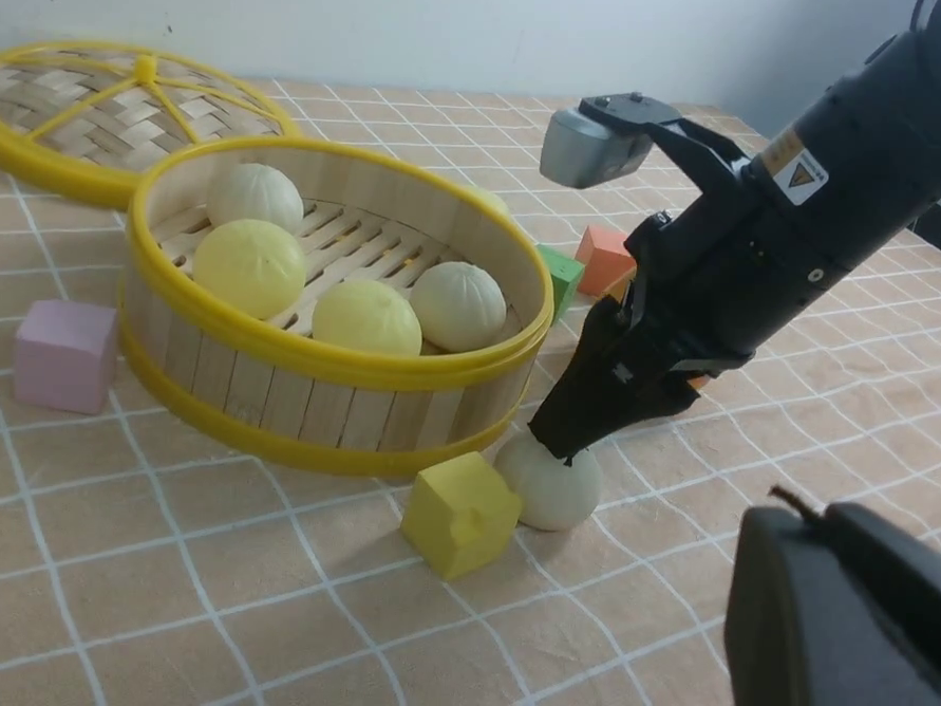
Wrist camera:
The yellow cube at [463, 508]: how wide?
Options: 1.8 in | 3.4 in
1.8 in

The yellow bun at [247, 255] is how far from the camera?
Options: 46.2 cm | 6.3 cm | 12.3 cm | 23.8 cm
46.2 cm

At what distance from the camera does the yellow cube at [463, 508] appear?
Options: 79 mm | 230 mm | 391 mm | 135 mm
391 mm

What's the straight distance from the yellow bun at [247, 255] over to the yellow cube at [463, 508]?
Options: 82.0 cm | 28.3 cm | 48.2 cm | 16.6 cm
16.6 cm

